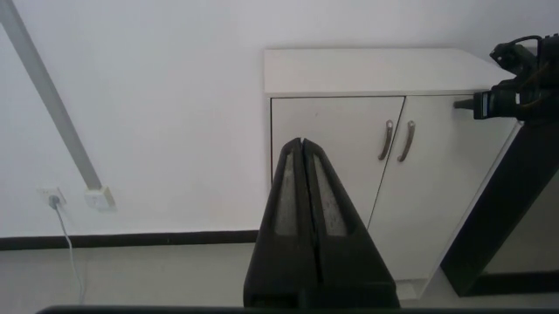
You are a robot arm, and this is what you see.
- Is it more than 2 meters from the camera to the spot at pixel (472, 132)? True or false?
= False.
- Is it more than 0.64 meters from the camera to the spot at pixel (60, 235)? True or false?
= True.
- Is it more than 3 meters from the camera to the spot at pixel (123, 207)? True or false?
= False.
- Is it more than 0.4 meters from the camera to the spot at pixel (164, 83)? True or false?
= True.
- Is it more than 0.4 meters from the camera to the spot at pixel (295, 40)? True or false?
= True.
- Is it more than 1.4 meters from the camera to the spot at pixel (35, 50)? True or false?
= False.
